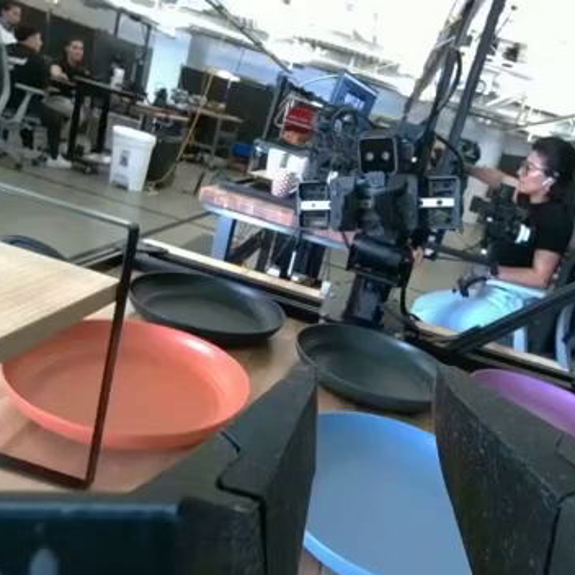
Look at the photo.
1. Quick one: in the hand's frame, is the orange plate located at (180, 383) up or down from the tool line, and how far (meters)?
0.186 down
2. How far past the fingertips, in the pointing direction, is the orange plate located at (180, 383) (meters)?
0.339
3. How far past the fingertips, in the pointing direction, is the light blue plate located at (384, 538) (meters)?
0.201
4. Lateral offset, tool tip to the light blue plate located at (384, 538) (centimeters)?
2.5 to the right
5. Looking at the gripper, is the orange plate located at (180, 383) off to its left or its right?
left
